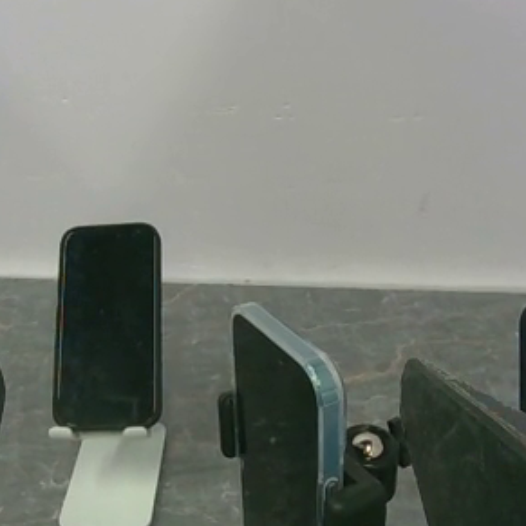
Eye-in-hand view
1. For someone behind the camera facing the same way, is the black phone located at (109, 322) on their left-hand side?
yes
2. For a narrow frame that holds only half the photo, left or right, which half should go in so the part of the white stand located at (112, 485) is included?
left
